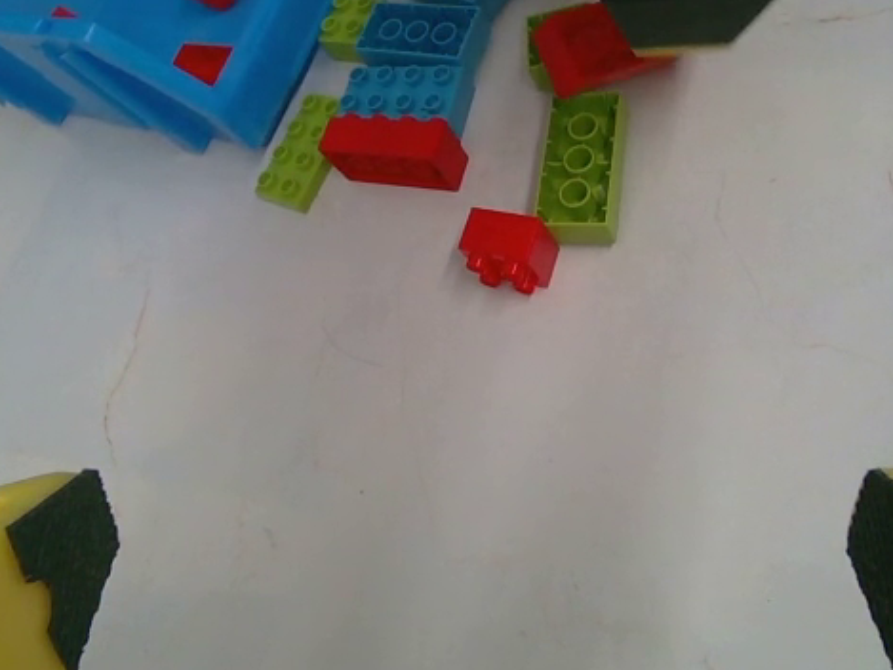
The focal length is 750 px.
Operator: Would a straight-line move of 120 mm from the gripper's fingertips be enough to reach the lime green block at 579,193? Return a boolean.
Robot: false
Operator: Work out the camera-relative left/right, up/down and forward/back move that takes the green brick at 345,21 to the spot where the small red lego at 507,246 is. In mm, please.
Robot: right by 81 mm, down by 120 mm, back by 108 mm
